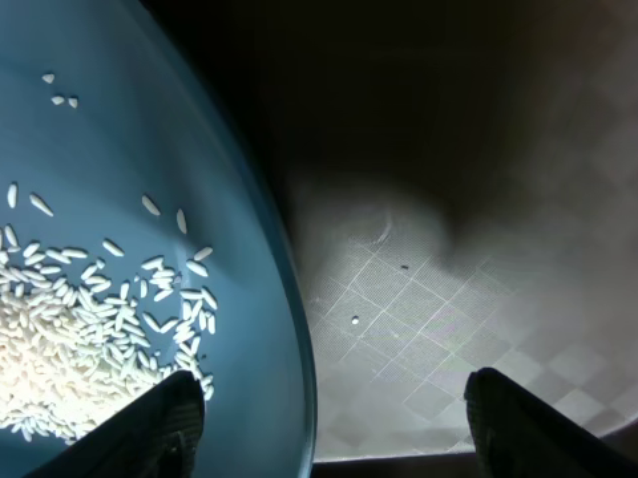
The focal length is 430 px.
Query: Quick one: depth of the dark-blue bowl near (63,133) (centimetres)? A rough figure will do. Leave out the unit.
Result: 11
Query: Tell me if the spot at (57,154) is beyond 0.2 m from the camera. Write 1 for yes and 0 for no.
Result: 0
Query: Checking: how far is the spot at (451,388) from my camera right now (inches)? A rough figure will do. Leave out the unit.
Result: 5
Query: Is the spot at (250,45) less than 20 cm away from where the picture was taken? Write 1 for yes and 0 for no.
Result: 1
